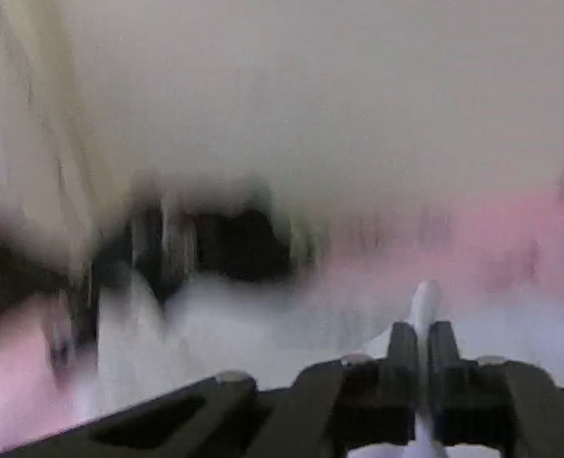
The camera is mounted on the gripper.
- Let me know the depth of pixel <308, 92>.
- ~0.688 metres
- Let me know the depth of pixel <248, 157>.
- ~0.800 metres
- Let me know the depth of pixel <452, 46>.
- ~0.541 metres
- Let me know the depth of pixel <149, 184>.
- ~0.987 metres
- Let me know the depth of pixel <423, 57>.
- ~0.569 metres
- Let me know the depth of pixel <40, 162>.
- ~1.137 metres
